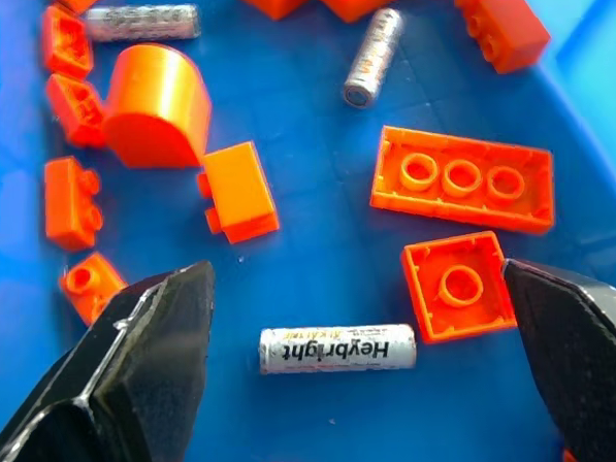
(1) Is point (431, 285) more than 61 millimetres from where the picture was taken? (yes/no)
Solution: yes
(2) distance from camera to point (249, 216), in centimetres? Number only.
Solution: 13.6
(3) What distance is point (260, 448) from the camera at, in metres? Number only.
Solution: 0.119
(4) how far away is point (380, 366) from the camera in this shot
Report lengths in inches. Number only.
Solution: 4.8
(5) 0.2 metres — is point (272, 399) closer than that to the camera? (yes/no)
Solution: yes
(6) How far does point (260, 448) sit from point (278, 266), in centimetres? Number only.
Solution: 5.6
